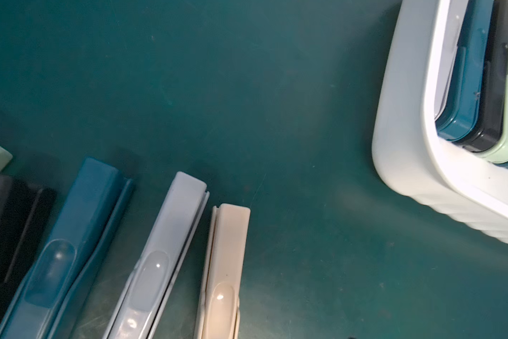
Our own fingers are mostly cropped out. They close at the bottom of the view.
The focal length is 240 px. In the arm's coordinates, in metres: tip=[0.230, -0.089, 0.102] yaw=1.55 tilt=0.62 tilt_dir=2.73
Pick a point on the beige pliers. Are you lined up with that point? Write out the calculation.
Beige pliers: at (225, 293)
Spot straight below the gripper: (226, 297)
Error right in the picture ≈ 0.000 m
Error up in the picture ≈ 0.003 m
Picture right, in the arm's axes = (cos(yaw), sin(yaw)) = (cos(1.55), sin(1.55)) = (0.021, 1.000)
Picture up, in the arm's axes = (-sin(yaw), cos(yaw)) = (-1.000, 0.021)
Move = error right × picture right + error up × picture up = 0.000 × (0.021, 1.000) + 0.003 × (-1.000, 0.021) = (-0.003, 0.000) m
Goal = tip + move = (0.230, -0.089) + (-0.003, 0.000) = (0.227, -0.089) m
Distance to move = √((-0.003)² + 0.000²) = 0.003 m
Lined up (within 0.02 m)? 0.003 < 0.02, so yes
